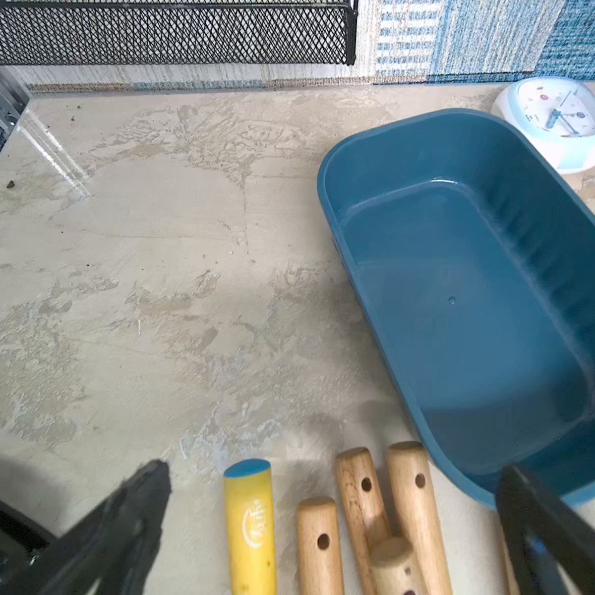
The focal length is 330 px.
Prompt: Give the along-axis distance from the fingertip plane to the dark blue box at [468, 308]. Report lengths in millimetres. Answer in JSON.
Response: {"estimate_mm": 162}

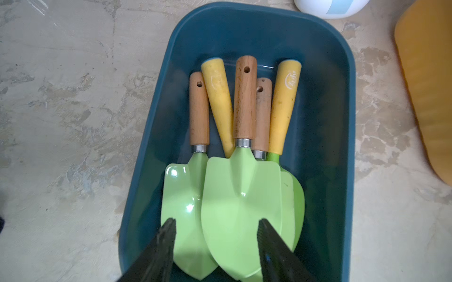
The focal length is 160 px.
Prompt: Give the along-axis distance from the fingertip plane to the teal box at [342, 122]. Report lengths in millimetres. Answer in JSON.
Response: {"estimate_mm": 60}

